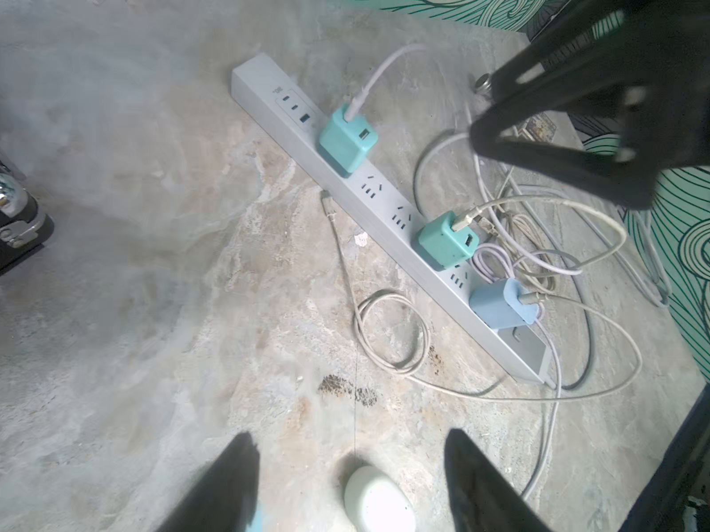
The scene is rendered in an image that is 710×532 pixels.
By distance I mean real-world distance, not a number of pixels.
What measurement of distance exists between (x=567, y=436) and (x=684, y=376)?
1.094 feet

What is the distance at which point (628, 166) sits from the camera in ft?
0.395

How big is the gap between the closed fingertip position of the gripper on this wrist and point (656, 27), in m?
0.158

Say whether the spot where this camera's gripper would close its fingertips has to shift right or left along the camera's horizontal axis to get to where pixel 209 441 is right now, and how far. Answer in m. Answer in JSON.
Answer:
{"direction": "left", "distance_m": 0.104}

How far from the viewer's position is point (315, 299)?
0.276 metres

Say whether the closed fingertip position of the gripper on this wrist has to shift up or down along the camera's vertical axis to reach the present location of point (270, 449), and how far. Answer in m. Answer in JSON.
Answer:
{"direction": "down", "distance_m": 0.080}

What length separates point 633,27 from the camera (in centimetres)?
10.5

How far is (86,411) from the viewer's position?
18.9cm

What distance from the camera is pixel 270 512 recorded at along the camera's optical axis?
0.214m

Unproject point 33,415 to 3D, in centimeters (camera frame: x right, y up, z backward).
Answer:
(-19.9, -8.6, -17.9)

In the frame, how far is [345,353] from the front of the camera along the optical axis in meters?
0.273

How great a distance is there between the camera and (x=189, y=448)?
0.674 feet

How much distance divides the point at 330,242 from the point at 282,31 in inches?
9.93

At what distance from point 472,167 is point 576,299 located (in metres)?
0.237

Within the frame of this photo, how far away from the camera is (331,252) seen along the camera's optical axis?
297 mm

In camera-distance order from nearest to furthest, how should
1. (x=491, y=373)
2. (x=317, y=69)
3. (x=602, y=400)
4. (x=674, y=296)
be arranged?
1. (x=491, y=373)
2. (x=317, y=69)
3. (x=602, y=400)
4. (x=674, y=296)

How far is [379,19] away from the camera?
0.441 metres

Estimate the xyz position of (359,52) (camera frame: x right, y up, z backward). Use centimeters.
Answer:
(0.5, 26.5, -40.1)

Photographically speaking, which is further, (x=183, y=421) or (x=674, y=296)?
(x=674, y=296)

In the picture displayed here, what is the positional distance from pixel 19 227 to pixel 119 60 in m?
0.181

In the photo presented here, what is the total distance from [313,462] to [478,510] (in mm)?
198

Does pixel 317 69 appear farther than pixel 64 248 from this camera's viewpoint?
Yes

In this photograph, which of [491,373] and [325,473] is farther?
[491,373]

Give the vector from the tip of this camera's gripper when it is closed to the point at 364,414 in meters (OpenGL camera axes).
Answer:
(0.010, -0.072, -0.169)

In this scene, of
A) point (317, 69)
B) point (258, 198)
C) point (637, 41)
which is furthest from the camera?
point (317, 69)

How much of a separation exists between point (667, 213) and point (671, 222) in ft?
0.057

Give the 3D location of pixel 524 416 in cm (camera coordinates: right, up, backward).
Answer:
(19.0, -15.9, -33.7)
